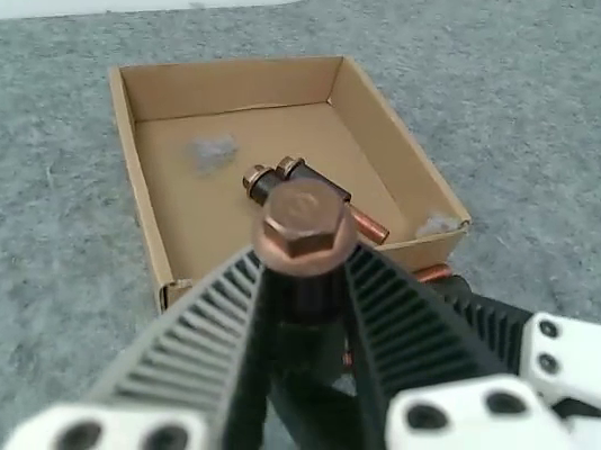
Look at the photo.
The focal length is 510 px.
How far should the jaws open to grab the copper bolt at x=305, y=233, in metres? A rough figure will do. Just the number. 0.02
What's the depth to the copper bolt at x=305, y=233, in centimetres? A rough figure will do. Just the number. 9
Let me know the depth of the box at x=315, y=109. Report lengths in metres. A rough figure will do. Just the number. 0.36
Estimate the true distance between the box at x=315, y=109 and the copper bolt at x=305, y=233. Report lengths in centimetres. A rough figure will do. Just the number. 27
